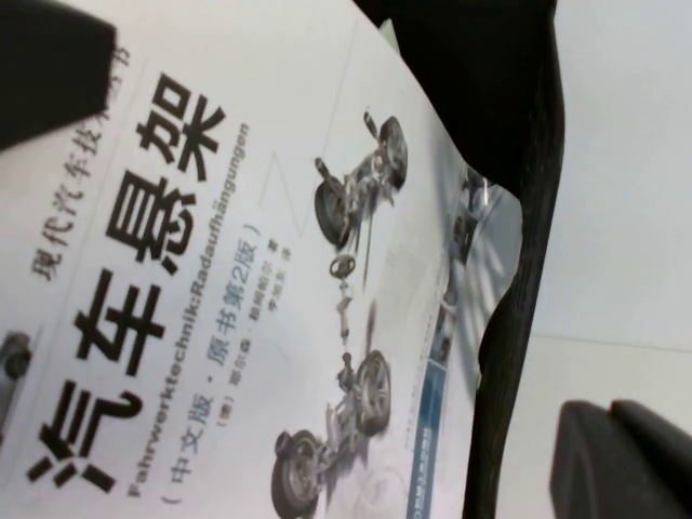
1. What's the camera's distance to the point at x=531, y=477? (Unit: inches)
16.7
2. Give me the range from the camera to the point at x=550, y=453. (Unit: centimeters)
43.3
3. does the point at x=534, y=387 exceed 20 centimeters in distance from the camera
Yes.
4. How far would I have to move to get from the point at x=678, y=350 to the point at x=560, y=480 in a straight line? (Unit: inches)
15.9
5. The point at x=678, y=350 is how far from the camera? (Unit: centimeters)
46.7
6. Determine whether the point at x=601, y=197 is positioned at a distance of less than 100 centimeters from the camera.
Yes.
